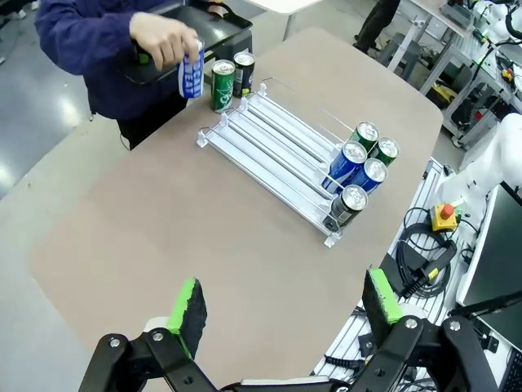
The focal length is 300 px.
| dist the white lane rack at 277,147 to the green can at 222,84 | 19.4 cm |
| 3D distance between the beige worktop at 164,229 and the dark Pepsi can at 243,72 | 40.2 cm |
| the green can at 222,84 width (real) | 4.9 cm |
